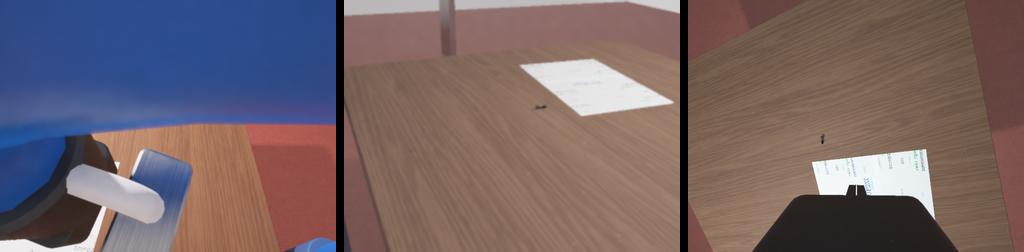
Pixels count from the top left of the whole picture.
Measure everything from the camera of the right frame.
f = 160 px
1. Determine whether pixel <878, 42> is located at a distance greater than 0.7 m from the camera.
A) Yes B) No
B
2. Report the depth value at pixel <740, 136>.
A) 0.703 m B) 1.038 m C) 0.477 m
C
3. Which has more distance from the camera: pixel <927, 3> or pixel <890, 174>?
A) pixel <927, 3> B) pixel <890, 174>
B
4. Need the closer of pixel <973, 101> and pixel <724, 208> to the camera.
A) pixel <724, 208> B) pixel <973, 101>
B
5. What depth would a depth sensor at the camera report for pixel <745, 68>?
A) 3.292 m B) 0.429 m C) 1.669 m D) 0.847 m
B
